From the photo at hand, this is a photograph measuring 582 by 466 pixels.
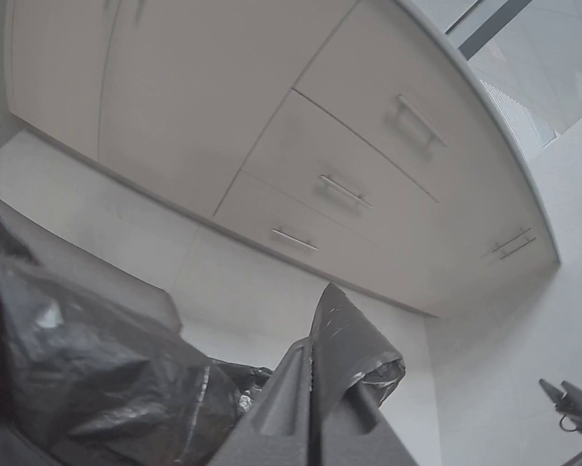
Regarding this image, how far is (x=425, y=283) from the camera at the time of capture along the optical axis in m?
0.840

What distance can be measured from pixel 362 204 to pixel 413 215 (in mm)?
149

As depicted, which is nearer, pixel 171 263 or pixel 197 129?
pixel 197 129

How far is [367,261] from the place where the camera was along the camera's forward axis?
2.489 ft

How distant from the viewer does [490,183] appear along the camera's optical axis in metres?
0.463

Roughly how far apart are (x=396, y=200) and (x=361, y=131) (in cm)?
20.8

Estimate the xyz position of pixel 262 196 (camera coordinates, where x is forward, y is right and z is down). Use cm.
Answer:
(59.4, -7.3, -9.1)

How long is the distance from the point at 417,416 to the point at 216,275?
105.3 cm

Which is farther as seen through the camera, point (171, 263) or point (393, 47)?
point (171, 263)

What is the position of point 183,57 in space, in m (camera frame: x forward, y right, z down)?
(0.349, -0.201, -0.313)

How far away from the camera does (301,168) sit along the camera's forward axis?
0.513m

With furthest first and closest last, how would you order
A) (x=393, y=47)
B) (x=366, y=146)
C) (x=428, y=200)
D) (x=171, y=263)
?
1. (x=171, y=263)
2. (x=428, y=200)
3. (x=366, y=146)
4. (x=393, y=47)

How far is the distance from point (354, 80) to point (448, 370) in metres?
1.326

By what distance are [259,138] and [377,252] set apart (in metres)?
0.488

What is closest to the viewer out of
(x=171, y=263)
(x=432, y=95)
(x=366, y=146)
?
(x=432, y=95)

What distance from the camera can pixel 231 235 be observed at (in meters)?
0.829

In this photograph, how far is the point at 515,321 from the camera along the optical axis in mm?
754

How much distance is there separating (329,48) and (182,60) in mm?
264

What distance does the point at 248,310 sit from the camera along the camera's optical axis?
2.379ft

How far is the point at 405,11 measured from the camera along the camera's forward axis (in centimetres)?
25.0

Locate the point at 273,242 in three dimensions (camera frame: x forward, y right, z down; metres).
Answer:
(0.731, -0.055, 0.030)

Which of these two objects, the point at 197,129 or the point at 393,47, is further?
the point at 197,129

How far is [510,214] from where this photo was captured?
521mm
